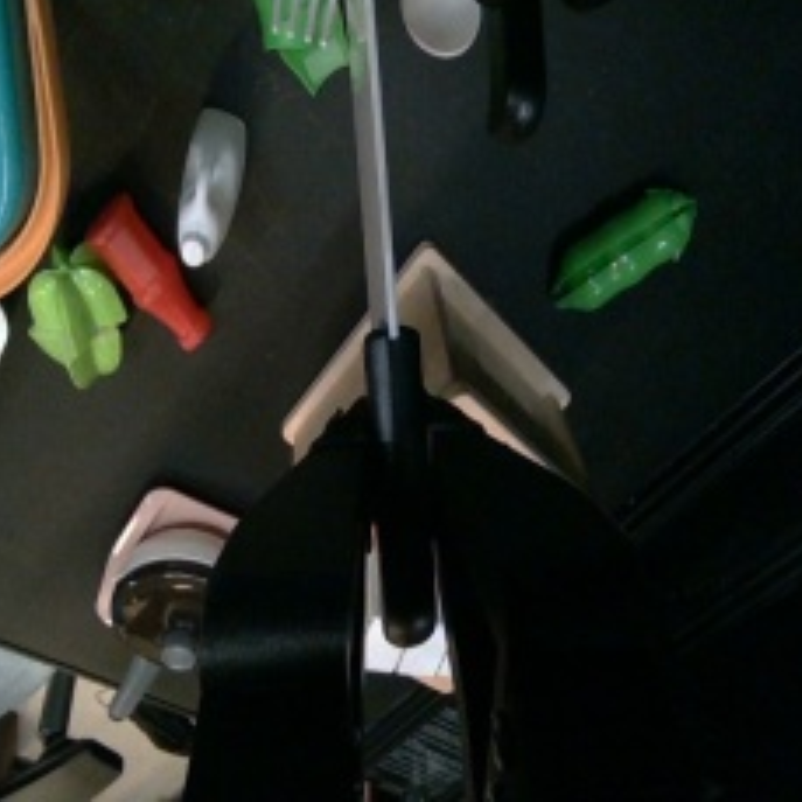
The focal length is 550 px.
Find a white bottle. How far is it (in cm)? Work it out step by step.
Pixel: (215, 155)
Endpoints: (185, 183), (236, 194)
Apparent span = √((236 - 185)² + (194 - 183)²) = 52 px
Real span ≈ 2.5 cm
Depth = focal length · real span / apparent span = 550 · 2.5 / 52 = 26.4 cm
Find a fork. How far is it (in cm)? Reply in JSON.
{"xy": [309, 5], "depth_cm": 25.0}
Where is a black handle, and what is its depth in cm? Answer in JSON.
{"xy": [393, 365], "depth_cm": 11.3}
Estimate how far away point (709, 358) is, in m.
0.398
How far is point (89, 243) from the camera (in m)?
0.294
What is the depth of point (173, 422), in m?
0.391
